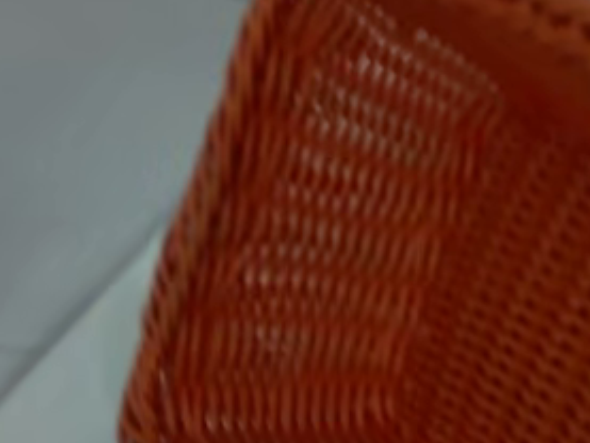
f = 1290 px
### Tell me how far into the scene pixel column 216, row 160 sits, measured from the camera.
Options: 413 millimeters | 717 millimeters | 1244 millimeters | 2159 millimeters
413 millimeters

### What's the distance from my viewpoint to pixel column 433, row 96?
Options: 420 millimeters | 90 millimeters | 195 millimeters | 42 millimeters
420 millimeters

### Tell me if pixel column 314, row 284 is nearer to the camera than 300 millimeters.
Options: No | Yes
No

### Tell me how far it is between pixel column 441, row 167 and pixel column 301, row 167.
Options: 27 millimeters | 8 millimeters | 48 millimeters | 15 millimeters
48 millimeters

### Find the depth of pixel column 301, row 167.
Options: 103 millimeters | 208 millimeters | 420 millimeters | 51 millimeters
420 millimeters

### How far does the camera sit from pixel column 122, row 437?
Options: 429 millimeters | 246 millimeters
429 millimeters

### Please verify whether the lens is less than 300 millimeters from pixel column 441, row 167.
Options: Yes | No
No

